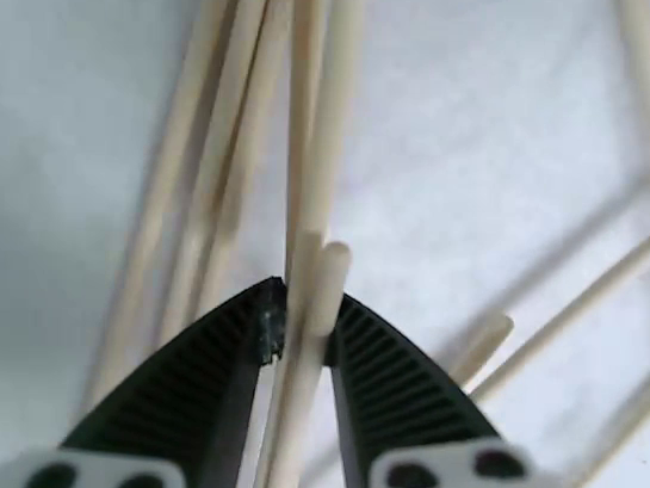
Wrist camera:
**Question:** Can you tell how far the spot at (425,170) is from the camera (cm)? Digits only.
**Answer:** 13.8

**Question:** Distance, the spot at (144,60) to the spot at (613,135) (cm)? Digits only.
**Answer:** 11.5

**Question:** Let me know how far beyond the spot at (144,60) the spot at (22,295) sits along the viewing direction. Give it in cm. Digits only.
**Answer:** 2.3

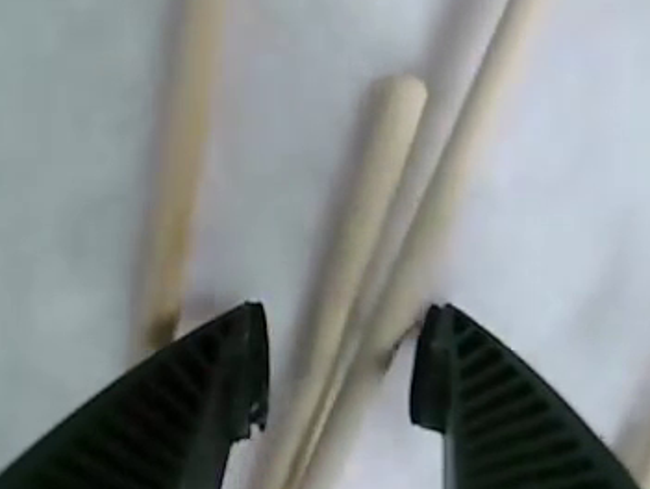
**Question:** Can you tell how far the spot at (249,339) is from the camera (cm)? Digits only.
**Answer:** 12.0

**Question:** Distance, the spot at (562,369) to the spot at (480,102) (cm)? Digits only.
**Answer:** 4.5

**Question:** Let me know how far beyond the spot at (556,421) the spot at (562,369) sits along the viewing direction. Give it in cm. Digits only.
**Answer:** 3.2

